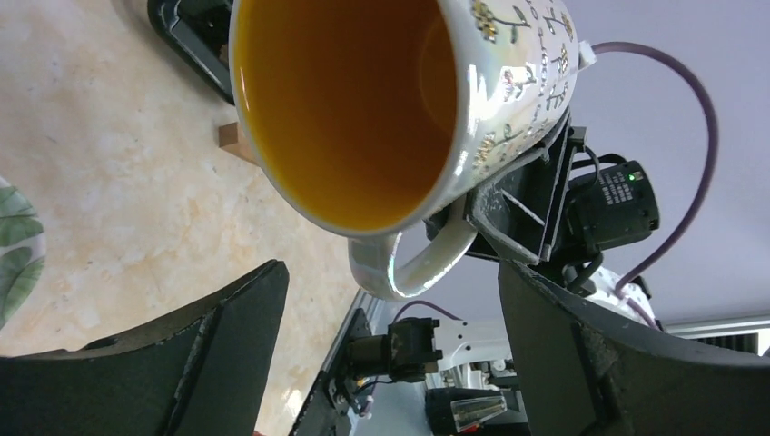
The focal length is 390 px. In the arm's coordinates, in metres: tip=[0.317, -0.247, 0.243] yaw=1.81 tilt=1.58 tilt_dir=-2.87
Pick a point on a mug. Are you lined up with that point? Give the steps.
Mug: pixel (399, 93)
Where the gripper would land if it went straight down: (391, 269)
Gap right in the picture ≈ -0.025 m (measured parallel to the ground, though from here the point appears right of the landing spot)
Gap up in the picture ≈ 0.077 m
Picture right, in the arm's axes = (cos(yaw), sin(yaw)) = (cos(1.81), sin(1.81)) = (-0.237, 0.972)
Picture up, in the arm's axes = (-sin(yaw), cos(yaw)) = (-0.972, -0.237)
Move = gap right × picture right + gap up × picture up = -0.025 × (-0.237, 0.972) + 0.077 × (-0.972, -0.237) = (-0.069, -0.043) m
Target = tip + move = (0.317, -0.247) + (-0.069, -0.043) = (0.248, -0.290) m
Distance to move = √((-0.069)² + (-0.043)²) = 0.081 m
Lined up (within 0.02 m)? 0.081 ≥ 0.02, so no
